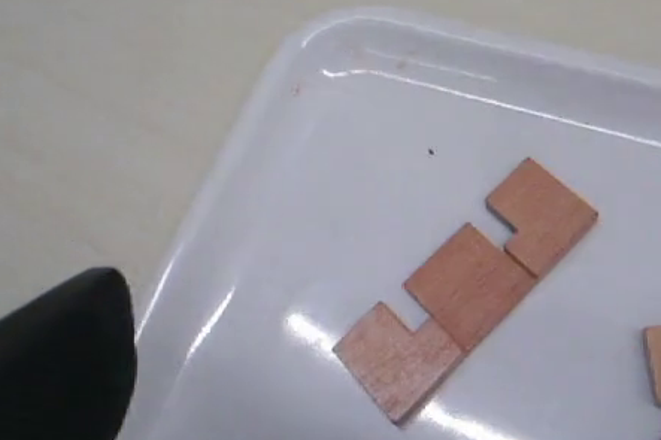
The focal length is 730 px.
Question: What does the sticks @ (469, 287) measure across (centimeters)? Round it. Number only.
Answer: 3

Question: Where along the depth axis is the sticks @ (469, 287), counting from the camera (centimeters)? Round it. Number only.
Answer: 20

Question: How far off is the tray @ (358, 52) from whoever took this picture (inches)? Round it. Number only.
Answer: 9

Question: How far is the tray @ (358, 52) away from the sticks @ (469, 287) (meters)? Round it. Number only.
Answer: 0.09

